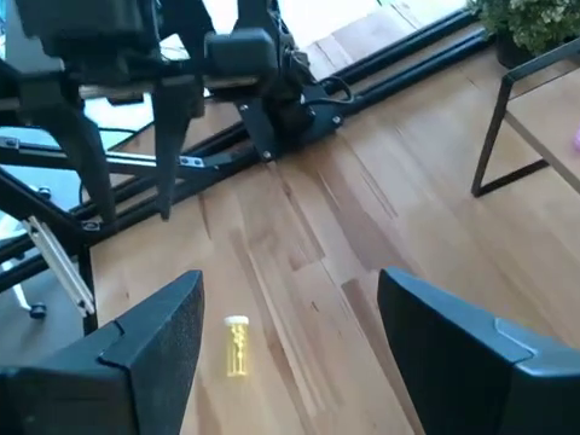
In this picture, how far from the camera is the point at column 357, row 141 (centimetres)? 54.8 cm
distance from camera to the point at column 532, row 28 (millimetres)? 421 mm
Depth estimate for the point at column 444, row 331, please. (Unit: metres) 0.078 m
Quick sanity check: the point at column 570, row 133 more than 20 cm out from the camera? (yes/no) yes
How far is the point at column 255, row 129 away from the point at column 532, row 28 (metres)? 0.340 m
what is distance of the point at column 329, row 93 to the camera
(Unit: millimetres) 581 mm
